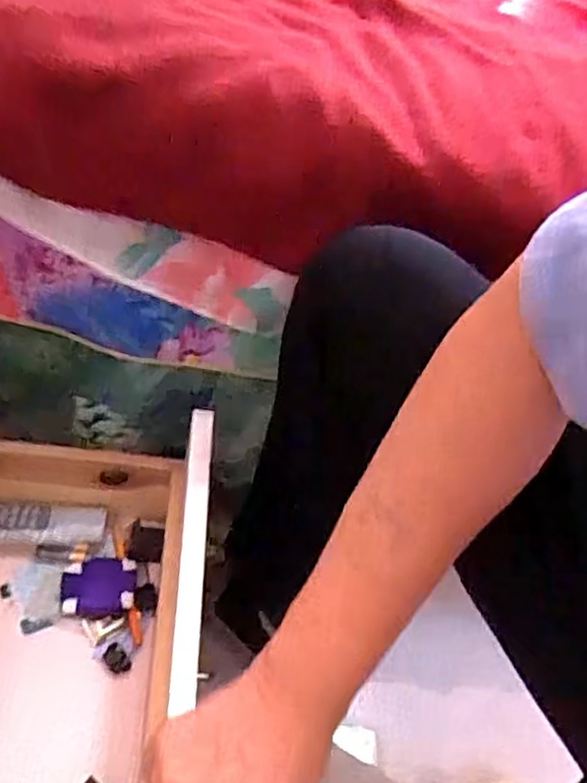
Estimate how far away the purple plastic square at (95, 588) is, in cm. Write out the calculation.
Endpoints: (60, 585), (140, 585)
Physical span ≈ 6.9 cm
Span in the image = 140 − 60 = 80 px
Focal length ≈ 690 px
Distance from the camera = focal length × physical span / span in the image = 690 × 6.9 / 80 = 59.5 cm
